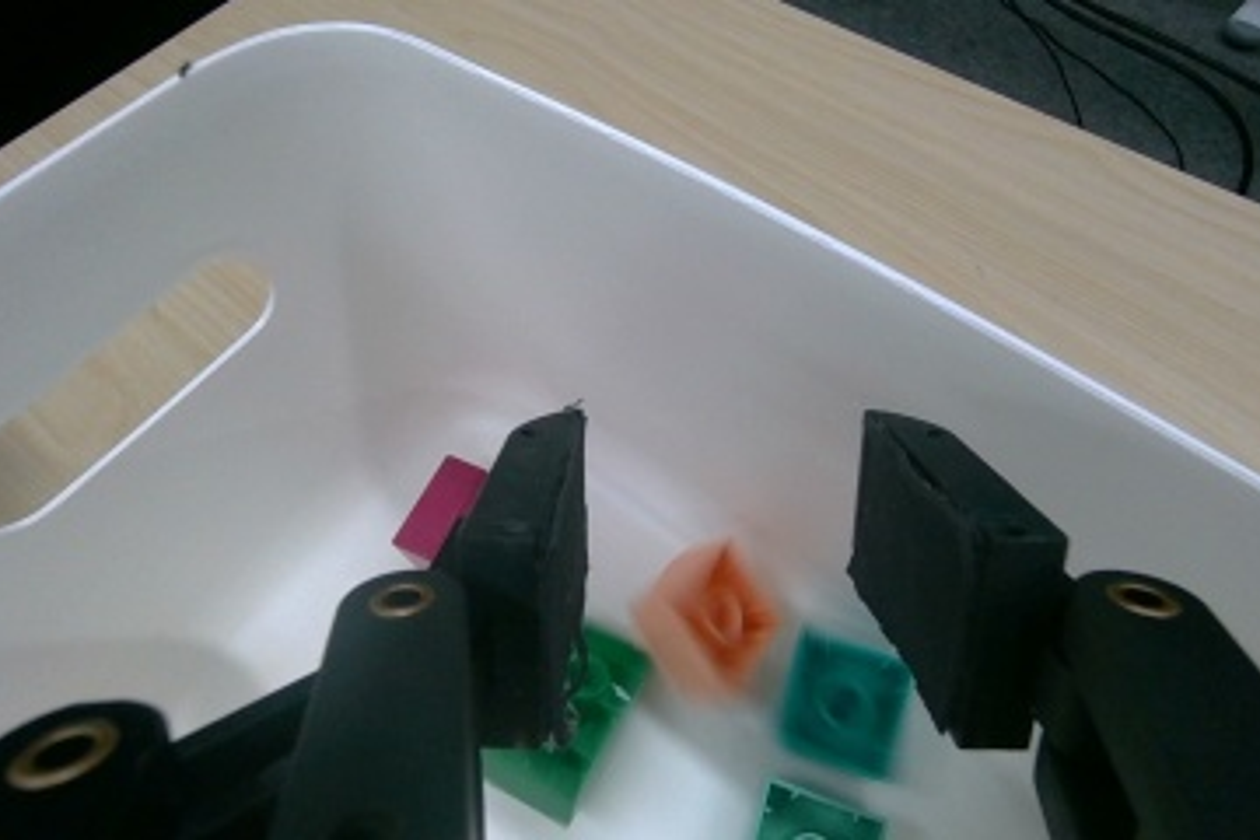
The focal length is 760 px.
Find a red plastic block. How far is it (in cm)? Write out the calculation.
Position in the image: (449, 495)
Endpoints: (411, 553), (471, 463)
Apparent span = √((471 - 411)² + (553 - 463)²) = 108 px
Actual span ≈ 3.1 cm
Distance from the camera = focal length · actual span / apparent span = 760 · 3.1 / 108 = 21.8 cm
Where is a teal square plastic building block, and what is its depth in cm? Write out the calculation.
Position in the image: (852, 680)
Endpoints: (830, 763), (859, 644)
Apparent span = √((859 - 830)² + (763 - 644)²) = 122 px
Actual span ≈ 3.2 cm
Distance from the camera = focal length · actual span / apparent span = 760 · 3.2 / 122 = 19.9 cm
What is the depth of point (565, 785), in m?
0.198
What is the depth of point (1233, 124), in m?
1.210
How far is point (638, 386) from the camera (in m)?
0.209
